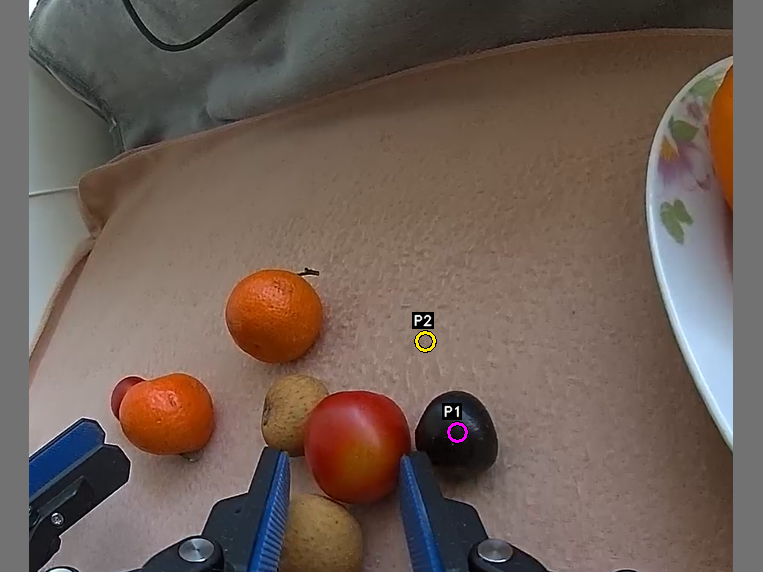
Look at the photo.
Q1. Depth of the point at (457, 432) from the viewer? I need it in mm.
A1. About 113mm.

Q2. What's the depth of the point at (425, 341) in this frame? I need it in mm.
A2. I'd say 153mm.

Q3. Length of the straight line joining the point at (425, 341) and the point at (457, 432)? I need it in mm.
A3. Somewhere around 45mm.

